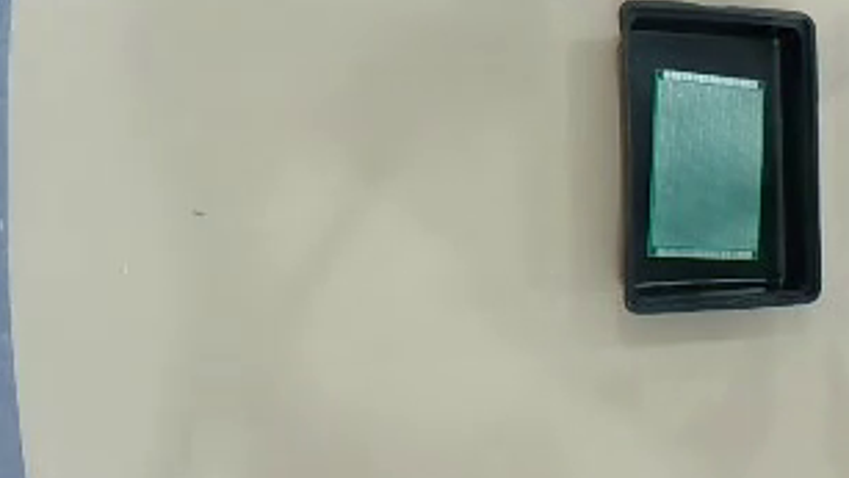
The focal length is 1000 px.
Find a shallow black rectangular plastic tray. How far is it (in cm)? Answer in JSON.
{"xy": [665, 37], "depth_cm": 62.2}
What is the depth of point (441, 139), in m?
0.583
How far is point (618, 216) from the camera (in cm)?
62.1
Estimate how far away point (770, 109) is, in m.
0.648
